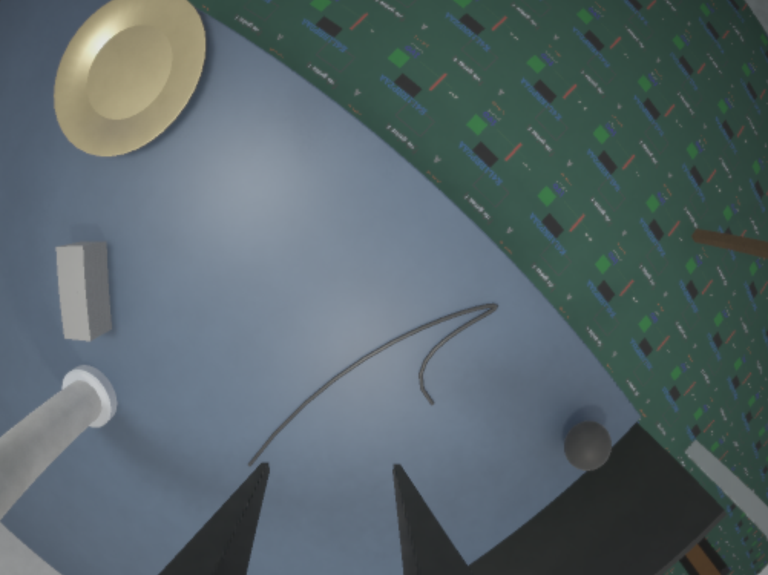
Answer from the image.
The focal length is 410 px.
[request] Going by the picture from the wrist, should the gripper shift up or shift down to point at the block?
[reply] Up.
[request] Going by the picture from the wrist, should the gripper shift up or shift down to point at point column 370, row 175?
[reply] Up.
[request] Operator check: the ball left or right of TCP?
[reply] Right.
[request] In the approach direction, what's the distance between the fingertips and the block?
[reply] About 10.0 in.
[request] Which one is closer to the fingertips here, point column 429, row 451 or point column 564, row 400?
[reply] Point column 429, row 451.
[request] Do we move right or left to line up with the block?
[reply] Left.
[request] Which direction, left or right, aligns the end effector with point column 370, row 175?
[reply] Right.
